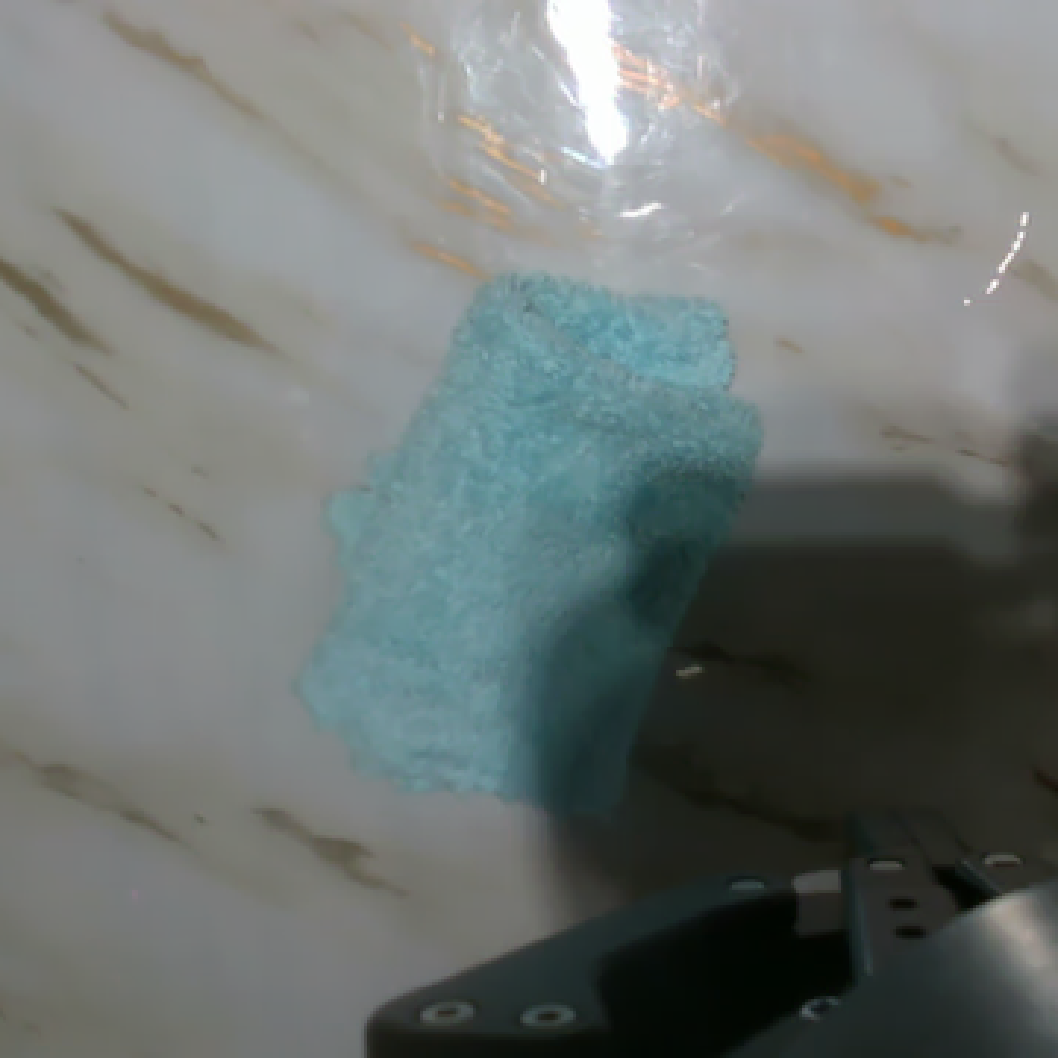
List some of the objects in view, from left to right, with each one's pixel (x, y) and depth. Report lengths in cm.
light blue towel: [518, 574]; 38.3 cm
clear plastic wrap: [592, 136]; 39.7 cm

